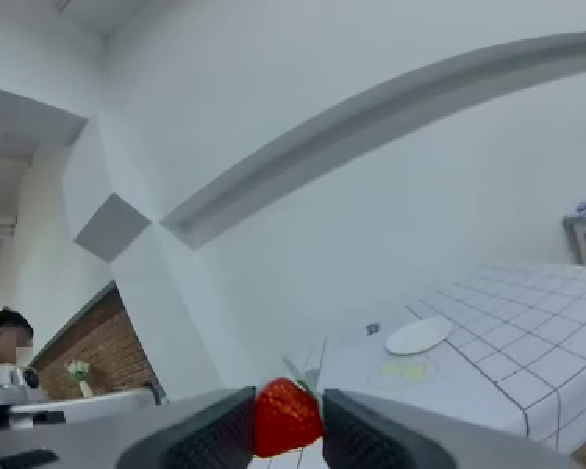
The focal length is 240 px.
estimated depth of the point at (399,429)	6 centimeters.
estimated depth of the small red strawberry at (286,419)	9 centimeters.
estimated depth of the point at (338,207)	84 centimeters.
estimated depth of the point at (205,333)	82 centimeters.
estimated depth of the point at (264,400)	9 centimeters.
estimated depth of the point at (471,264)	71 centimeters.
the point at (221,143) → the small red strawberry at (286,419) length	87 centimeters.
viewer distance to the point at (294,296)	88 centimeters.
